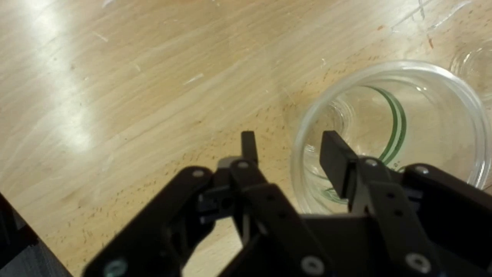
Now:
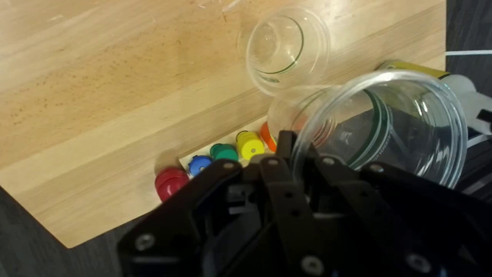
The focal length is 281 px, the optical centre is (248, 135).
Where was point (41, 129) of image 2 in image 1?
hidden
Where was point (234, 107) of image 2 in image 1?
hidden
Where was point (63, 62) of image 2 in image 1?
[201, 138]
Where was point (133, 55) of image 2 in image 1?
[294, 118]
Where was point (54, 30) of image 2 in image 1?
[191, 96]
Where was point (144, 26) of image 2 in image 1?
[311, 73]
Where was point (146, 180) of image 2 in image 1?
out of view
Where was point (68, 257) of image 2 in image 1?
out of view
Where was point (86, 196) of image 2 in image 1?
out of view
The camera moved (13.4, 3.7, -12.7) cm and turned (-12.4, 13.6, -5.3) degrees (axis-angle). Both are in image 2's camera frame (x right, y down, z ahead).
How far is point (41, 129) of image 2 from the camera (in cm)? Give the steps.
Match in image 1: hidden, so can't triangulate
Depth by eye ≈ 37.0 cm
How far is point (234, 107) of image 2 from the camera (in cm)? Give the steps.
Match in image 1: hidden, so can't triangulate
Depth by eye ≈ 42.8 cm
